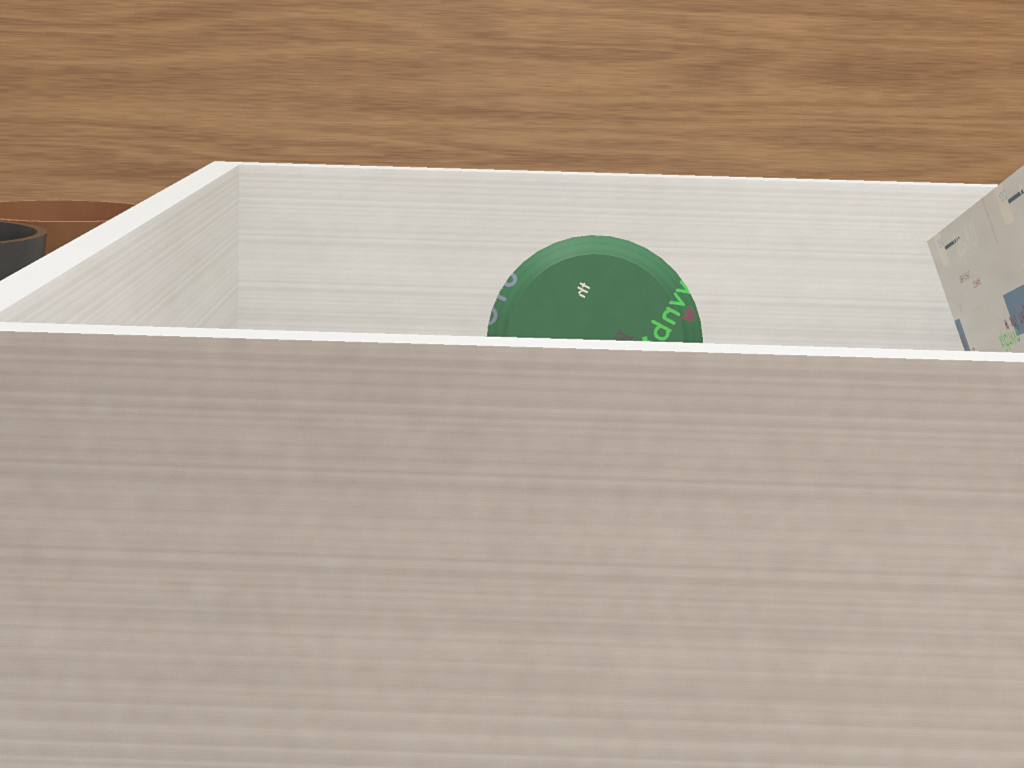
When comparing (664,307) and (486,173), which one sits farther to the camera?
(486,173)

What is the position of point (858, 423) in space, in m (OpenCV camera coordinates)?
(0.067, 0.008, 0.429)

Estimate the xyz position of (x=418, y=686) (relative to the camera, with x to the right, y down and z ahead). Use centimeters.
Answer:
(-1.9, 6.0, 44.0)

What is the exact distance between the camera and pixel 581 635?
1.435ft

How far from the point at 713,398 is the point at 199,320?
1.082 ft

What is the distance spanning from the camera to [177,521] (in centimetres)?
43.4

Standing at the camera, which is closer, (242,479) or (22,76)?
(242,479)

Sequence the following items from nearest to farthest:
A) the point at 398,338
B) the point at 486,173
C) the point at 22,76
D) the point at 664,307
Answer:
the point at 398,338 < the point at 664,307 < the point at 486,173 < the point at 22,76

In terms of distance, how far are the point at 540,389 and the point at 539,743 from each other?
0.237 feet

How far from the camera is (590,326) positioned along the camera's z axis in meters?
0.61

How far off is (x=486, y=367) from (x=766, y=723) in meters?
0.09

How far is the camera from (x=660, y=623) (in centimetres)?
43.7

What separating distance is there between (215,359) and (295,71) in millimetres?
752

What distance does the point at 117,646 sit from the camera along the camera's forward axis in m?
0.44

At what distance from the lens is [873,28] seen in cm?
119.0

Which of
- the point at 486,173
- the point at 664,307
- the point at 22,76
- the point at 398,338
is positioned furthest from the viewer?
the point at 22,76

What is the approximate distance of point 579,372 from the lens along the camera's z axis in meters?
0.43

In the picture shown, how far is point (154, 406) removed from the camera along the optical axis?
43.0 centimetres

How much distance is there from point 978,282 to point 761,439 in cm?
30.1

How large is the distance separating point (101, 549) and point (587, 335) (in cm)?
21.0

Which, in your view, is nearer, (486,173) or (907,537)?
(907,537)

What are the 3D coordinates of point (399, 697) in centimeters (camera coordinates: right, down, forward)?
(-2.2, 6.3, 44.0)

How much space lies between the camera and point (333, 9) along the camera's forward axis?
45.56 inches
